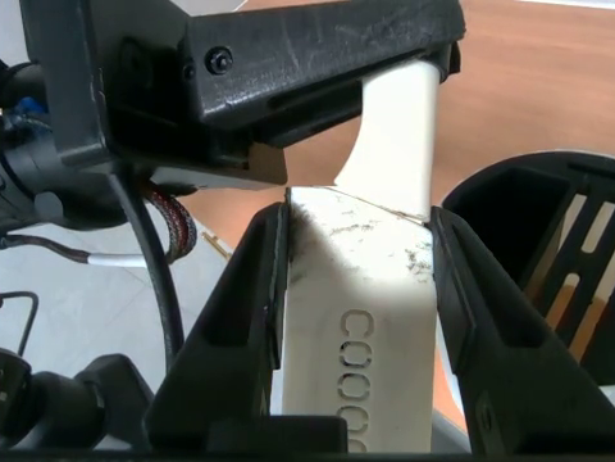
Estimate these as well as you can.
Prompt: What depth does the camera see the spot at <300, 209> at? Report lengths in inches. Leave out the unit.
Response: 5.2

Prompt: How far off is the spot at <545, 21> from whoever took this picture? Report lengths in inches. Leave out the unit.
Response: 25.0

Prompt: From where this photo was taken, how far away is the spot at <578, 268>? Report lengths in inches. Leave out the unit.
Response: 8.8

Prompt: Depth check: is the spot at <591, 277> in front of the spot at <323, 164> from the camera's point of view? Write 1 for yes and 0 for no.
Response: 1

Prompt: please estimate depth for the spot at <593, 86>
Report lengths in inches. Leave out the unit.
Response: 21.0

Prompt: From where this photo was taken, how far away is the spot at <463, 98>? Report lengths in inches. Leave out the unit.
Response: 24.2

